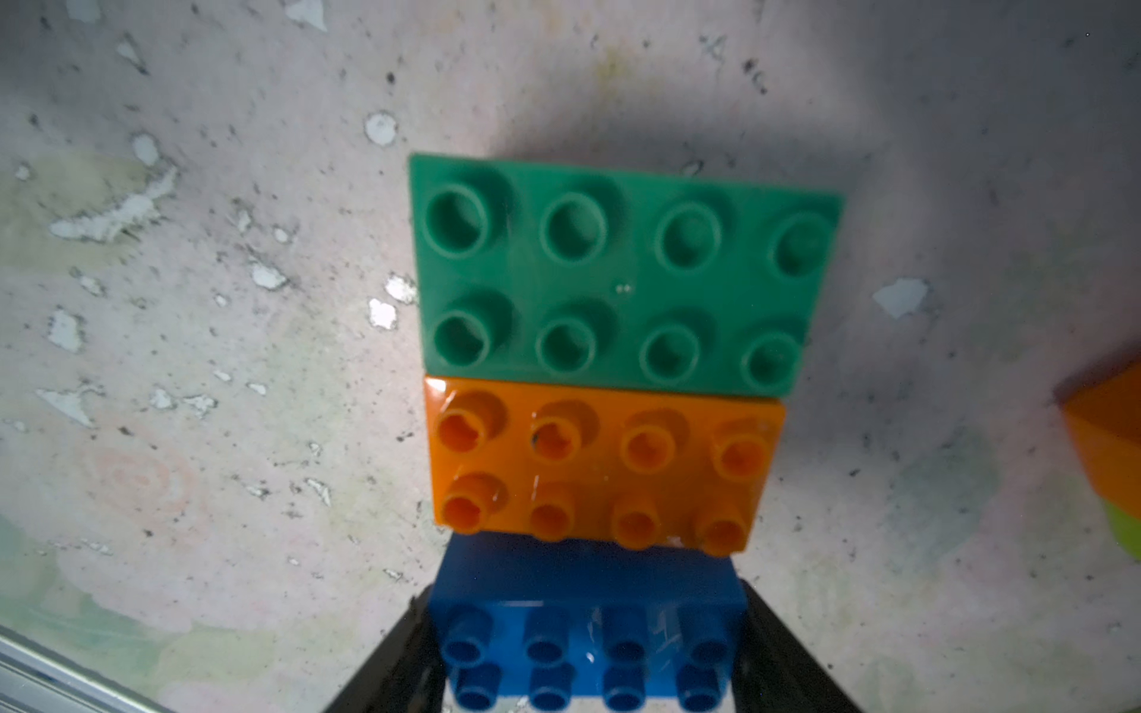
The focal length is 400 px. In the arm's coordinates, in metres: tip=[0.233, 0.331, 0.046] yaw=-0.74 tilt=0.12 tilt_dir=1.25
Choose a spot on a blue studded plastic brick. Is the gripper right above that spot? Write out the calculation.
Blue studded plastic brick: at (585, 579)
Going straight down, the gripper lands at: (577, 595)
Offset right in the picture ≈ 0.001 m
Offset up in the picture ≈ 0.013 m
Picture right, in the arm's axes = (cos(yaw), sin(yaw)) = (cos(-0.74), sin(-0.74)) = (0.738, -0.674)
Picture up, in the arm's axes = (-sin(yaw), cos(yaw)) = (0.674, 0.738)
Move = offset right × picture right + offset up × picture up = 0.001 × (0.738, -0.674) + 0.013 × (0.674, 0.738) = (0.010, 0.009) m
New position = tip + move = (0.233, 0.331) + (0.010, 0.009) = (0.243, 0.340) m
Distance to move = √(0.010² + 0.009²) = 0.013 m
Lined up (within 0.02 m)? 0.013 < 0.02, so yes
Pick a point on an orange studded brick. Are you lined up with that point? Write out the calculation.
Orange studded brick: at (606, 469)
Going straight down, the gripper lands at: (577, 595)
Offset right in the picture ≈ 0.005 m
Offset up in the picture ≈ 0.038 m
Picture right, in the arm's axes = (cos(yaw), sin(yaw)) = (cos(-0.74), sin(-0.74)) = (0.738, -0.674)
Picture up, in the arm's axes = (-sin(yaw), cos(yaw)) = (0.674, 0.738)
Move = offset right × picture right + offset up × picture up = 0.005 × (0.738, -0.674) + 0.038 × (0.674, 0.738) = (0.029, 0.025) m
New position = tip + move = (0.233, 0.331) + (0.029, 0.025) = (0.262, 0.356) m
Distance to move = √(0.029² + 0.025²) = 0.038 m
Lined up (within 0.02 m)? 0.038 ≥ 0.02, so no
